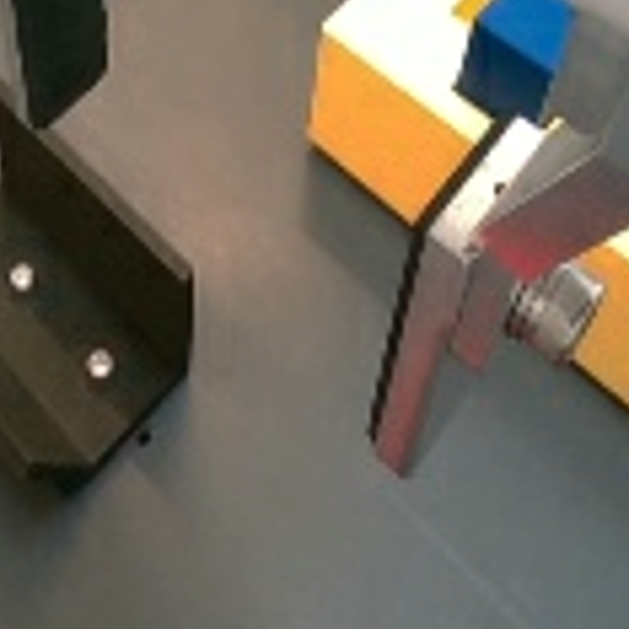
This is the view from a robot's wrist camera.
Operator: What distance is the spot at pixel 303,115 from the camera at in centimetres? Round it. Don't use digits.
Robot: Forty-four centimetres
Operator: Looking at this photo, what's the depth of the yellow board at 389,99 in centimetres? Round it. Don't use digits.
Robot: Thirty-nine centimetres
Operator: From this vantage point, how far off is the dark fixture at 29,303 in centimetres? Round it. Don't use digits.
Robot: Thirty-five centimetres
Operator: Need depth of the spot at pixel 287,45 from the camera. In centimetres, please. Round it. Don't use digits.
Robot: Forty-seven centimetres
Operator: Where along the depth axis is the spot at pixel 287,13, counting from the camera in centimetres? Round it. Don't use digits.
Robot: Forty-eight centimetres
